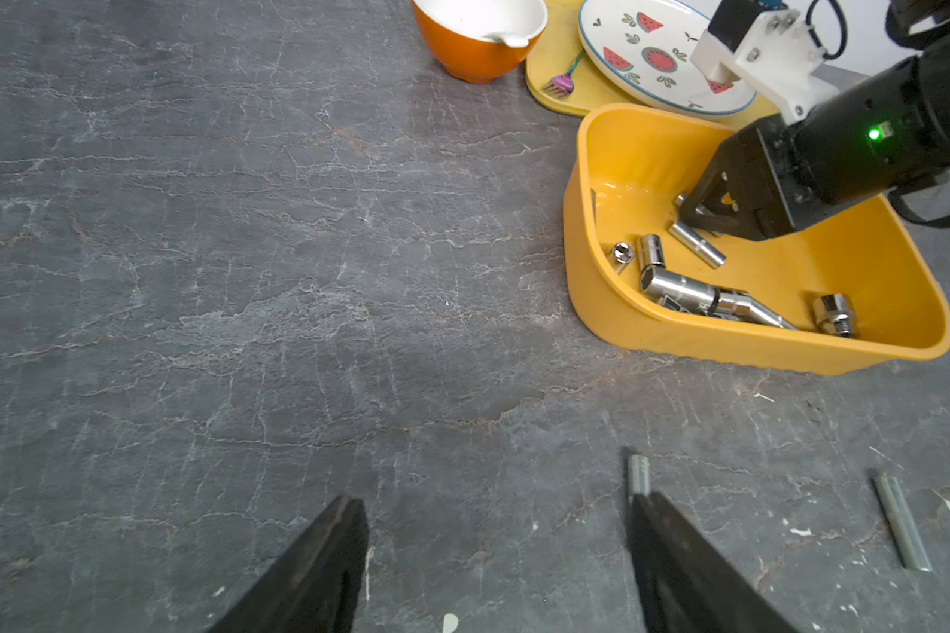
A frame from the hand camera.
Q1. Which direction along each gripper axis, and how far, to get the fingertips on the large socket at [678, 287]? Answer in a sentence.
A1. It's 125 mm to the right, 38 mm down and 181 mm forward in the gripper's frame.

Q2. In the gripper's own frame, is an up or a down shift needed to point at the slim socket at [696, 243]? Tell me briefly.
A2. Go down.

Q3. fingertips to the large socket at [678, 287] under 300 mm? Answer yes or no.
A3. Yes.

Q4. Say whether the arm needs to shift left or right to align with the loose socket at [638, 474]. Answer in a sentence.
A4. Horizontally, the loose socket at [638, 474] is offset from the gripper to the right.

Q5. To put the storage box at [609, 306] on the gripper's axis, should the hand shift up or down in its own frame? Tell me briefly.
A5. It's down.

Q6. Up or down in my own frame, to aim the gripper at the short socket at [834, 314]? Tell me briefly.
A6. Move the gripper down.

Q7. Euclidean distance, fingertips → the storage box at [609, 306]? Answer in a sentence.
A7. The separation between the fingertips and the storage box measures 148 mm.

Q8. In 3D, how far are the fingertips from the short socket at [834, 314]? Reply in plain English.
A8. Straight-line range from the fingertips to the short socket at [834, 314]: 320 mm.

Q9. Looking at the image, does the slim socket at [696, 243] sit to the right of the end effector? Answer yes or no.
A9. Yes.

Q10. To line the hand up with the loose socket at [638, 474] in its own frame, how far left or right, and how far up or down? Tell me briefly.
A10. Go 78 mm to the right and 98 mm down.

